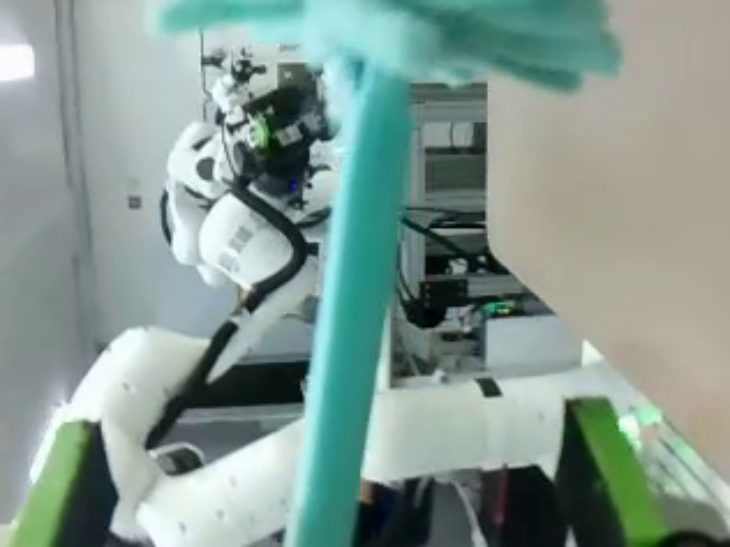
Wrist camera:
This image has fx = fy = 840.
How far does point <255, 255> lie from the point of view of this shot?
A) 1.8 meters
B) 1.1 meters
C) 0.7 meters
Answer:
B
Looking at this photo, is point <109, 192> or point <467, 107> farther from where the picture was taken?
A) point <109, 192>
B) point <467, 107>
Answer:
A
What's the depth of point <98, 47> in this frame?
A) 5.6 meters
B) 11.5 meters
Answer:
A
Estimate the distance from the camera to point <301, 123>.
A) 1.1 meters
B) 1.8 meters
Answer:
A
